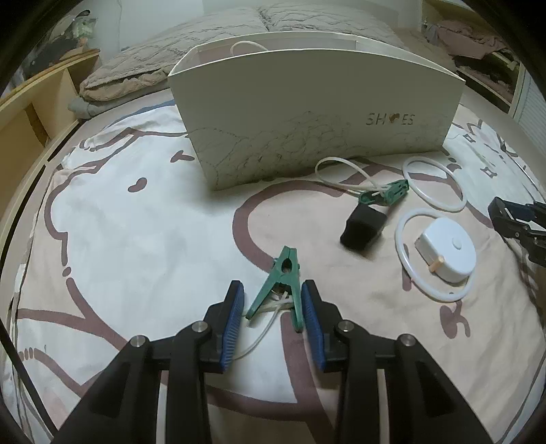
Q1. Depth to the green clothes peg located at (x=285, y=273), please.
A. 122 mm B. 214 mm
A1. A.

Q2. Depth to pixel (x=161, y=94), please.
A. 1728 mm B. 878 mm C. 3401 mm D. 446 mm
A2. D.

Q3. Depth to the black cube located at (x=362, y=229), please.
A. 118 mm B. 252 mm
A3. A.

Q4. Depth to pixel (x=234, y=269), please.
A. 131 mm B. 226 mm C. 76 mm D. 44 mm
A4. A.

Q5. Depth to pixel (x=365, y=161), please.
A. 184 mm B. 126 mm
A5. A.

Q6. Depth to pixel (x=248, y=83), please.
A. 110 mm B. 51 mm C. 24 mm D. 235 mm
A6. A.

